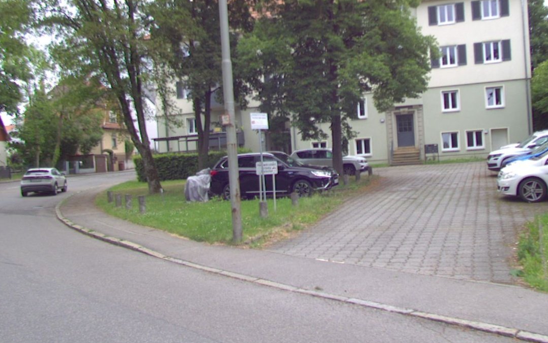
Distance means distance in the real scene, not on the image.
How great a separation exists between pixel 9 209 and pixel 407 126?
28232 mm

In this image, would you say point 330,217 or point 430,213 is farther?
point 330,217

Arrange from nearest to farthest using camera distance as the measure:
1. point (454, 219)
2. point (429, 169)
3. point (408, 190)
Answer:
1. point (454, 219)
2. point (408, 190)
3. point (429, 169)

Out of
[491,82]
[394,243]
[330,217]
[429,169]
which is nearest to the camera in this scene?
[394,243]

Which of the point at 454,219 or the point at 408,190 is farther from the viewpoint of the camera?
the point at 408,190

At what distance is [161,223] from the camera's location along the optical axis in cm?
1289

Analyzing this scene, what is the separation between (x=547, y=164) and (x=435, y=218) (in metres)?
3.66

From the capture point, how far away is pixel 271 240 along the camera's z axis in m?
10.3

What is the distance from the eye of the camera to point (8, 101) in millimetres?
38696

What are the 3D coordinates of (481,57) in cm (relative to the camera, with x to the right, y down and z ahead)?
(1401, -750, 3346)

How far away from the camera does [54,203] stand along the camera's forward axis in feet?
79.4

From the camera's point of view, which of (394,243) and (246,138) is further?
(246,138)

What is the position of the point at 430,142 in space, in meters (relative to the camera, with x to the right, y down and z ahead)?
(10.92, -1.92, 34.70)

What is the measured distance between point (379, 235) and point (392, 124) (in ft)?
87.8

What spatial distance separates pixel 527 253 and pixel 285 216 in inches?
263

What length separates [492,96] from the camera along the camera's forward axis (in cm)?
3396

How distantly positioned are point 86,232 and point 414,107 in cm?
2682

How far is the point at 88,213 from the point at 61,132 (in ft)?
134

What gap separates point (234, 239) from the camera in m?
9.95

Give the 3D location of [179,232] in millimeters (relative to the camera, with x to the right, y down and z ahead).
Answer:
(-2093, 1328, 11521)

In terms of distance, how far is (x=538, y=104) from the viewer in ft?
101

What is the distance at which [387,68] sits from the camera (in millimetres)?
18148

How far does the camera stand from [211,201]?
18.3 m
